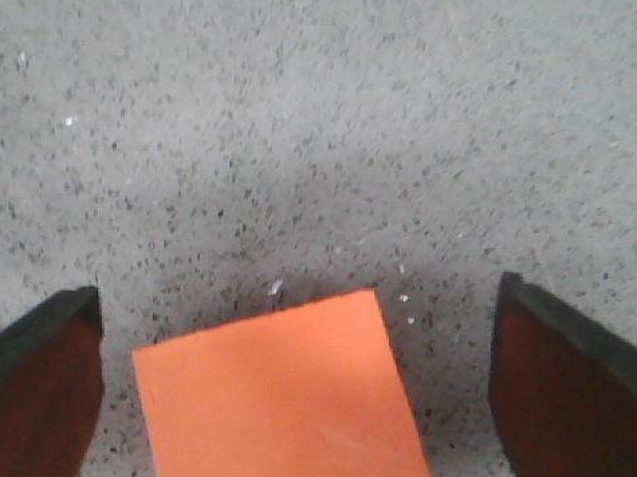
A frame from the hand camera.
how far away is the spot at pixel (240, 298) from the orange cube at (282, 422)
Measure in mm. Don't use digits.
seventy-four millimetres
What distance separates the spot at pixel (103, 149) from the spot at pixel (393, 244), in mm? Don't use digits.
one hundred eight millimetres
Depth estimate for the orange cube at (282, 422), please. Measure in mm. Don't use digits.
one hundred fifty-two millimetres
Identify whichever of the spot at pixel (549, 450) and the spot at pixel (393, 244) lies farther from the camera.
the spot at pixel (393, 244)
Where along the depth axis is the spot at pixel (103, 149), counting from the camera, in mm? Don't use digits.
two hundred thirty-one millimetres
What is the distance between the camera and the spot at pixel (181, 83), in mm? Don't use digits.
two hundred forty-three millimetres
